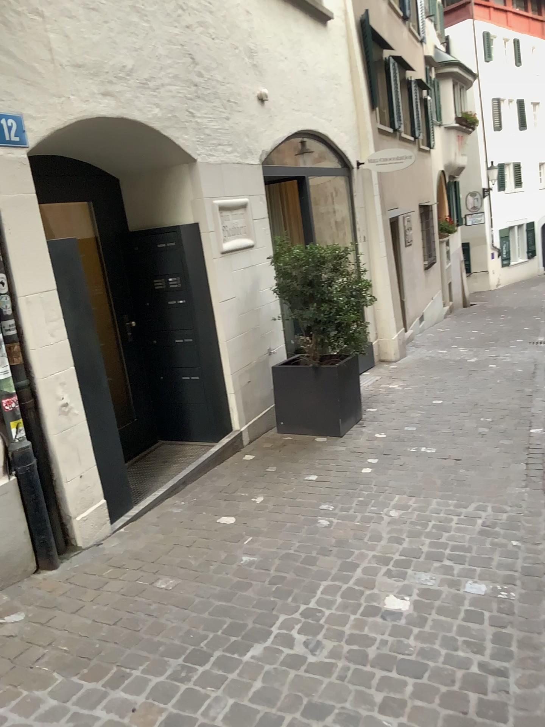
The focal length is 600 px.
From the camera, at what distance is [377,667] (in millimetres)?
2201

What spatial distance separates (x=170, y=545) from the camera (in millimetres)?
3297

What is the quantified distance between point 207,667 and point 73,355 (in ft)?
5.90

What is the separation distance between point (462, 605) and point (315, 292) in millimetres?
2858

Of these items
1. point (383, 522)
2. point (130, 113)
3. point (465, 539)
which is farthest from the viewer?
point (130, 113)

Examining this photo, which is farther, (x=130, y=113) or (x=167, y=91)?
(x=167, y=91)

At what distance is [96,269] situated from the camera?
453cm

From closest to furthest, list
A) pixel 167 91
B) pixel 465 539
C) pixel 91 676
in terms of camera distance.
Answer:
pixel 91 676, pixel 465 539, pixel 167 91

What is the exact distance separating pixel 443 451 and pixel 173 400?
2111 millimetres

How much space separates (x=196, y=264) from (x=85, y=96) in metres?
1.46

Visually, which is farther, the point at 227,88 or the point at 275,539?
the point at 227,88

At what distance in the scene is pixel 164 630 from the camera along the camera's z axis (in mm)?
2502

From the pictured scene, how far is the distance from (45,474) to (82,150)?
2.14 meters

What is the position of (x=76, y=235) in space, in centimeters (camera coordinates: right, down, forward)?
(-118, -75, 363)

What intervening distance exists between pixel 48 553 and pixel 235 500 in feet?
3.94

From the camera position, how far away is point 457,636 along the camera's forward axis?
7.70 feet

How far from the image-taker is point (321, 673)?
7.19 feet

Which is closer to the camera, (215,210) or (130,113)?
(130,113)

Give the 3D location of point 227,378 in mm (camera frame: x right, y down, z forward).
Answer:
(-370, 130, 4816)

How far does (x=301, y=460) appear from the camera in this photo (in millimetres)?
4516

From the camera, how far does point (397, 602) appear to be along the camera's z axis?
2.60 m

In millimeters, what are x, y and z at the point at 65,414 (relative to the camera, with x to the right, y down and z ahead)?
(-1125, 287, 3264)

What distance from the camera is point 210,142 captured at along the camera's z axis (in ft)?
15.2
